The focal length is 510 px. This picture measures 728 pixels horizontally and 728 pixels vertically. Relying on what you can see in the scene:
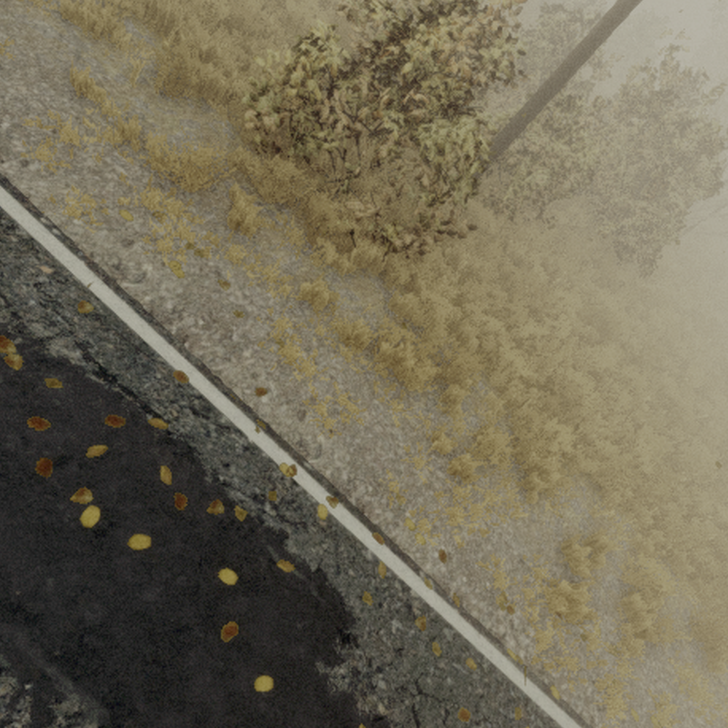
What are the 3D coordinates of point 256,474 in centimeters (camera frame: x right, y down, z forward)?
(-98, 103, 459)

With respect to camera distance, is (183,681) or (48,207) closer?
(183,681)

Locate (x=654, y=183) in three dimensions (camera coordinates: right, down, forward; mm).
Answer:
(6329, -3859, 11434)

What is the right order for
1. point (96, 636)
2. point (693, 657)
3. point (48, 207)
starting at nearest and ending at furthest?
point (96, 636) → point (48, 207) → point (693, 657)

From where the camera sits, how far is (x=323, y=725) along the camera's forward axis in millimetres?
3705

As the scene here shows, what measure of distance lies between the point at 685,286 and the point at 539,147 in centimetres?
867

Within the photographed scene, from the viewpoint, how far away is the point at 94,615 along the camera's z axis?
331 centimetres

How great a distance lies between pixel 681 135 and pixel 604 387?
6.27m

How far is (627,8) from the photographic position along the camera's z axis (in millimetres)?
7998

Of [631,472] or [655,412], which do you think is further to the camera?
[655,412]

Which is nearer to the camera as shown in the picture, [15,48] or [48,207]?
[48,207]

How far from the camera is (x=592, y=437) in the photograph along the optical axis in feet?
27.3

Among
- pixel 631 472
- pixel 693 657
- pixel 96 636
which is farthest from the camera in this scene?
pixel 631 472

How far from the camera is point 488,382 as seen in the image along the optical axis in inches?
307

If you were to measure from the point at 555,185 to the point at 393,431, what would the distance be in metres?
7.55

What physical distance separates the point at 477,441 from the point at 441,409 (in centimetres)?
63

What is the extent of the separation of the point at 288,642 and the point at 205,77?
7111mm

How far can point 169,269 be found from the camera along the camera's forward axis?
548cm

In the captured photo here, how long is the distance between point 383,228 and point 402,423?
3.55 meters

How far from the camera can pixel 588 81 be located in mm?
13492

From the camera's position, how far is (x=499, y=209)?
10111 mm

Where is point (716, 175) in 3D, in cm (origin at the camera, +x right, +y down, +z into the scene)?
(770, -404, 1147)

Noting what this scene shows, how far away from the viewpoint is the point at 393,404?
624 centimetres
